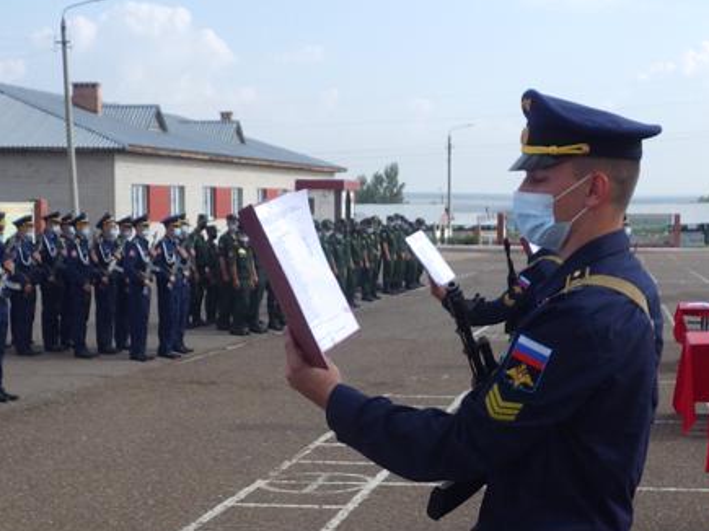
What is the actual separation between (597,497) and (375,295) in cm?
2982

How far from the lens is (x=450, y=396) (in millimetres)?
14848

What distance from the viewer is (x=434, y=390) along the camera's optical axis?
15399 millimetres

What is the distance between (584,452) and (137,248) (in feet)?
54.1

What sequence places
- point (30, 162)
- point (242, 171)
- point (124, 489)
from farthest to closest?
point (242, 171), point (30, 162), point (124, 489)

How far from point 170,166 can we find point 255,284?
24.3 m

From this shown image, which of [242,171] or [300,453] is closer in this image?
[300,453]

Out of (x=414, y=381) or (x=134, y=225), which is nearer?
(x=414, y=381)

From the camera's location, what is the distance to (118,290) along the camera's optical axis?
1944cm

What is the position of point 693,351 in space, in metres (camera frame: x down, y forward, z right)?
(0.76, 11.06, 2.99)

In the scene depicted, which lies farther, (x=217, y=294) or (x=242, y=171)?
(x=242, y=171)

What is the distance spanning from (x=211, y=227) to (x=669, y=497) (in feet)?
49.9

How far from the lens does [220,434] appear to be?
1209 cm

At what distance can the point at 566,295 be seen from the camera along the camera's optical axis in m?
2.85

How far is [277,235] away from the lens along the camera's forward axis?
2826mm

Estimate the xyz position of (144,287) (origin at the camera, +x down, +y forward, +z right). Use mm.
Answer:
(337, 18958, -3159)

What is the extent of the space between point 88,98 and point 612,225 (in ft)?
161

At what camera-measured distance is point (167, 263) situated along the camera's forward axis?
19212mm

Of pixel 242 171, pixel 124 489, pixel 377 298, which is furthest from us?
pixel 242 171

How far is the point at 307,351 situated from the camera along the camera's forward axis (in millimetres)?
2813

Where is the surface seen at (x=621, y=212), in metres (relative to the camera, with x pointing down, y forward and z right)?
(-0.13, 3.08, 0.65)

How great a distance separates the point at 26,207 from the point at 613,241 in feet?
112

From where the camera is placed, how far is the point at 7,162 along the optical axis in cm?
4182
